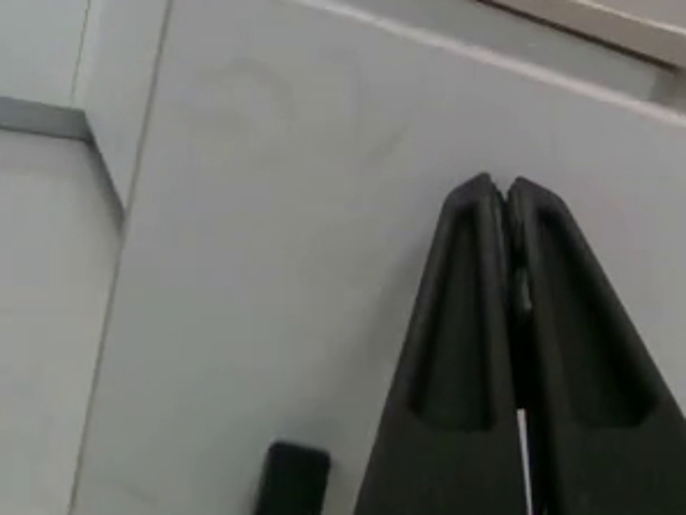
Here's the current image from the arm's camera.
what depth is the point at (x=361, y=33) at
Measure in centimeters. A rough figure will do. Looks like 11 centimeters.
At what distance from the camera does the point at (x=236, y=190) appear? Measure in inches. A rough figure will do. Its depth is about 5 inches.
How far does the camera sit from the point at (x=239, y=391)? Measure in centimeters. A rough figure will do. Around 13 centimeters.
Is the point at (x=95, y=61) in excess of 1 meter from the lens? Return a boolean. true
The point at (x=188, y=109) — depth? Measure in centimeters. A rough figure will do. Roughly 12 centimeters.
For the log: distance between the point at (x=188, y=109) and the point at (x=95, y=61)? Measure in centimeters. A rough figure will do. Approximately 198 centimeters.
